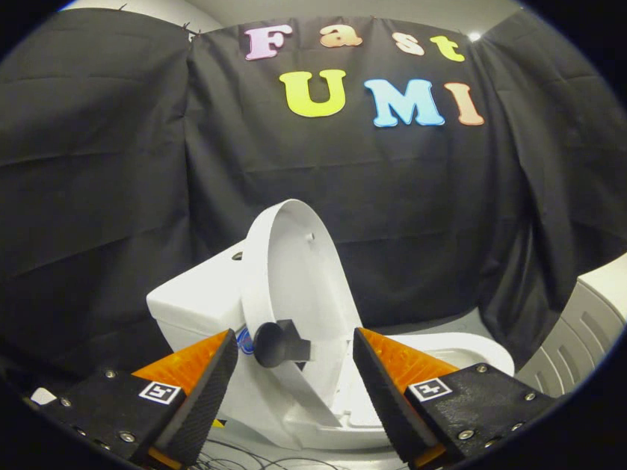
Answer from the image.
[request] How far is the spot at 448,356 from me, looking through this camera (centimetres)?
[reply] 45.7 cm.
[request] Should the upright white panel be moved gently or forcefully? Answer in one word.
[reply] Gently
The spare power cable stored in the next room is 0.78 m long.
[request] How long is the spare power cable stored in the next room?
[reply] The spare power cable is 0.78 m long.
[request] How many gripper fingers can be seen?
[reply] There are two gripper fingers.
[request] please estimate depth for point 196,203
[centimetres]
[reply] 101.8 cm.
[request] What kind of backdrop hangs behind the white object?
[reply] A dark fabric curtain
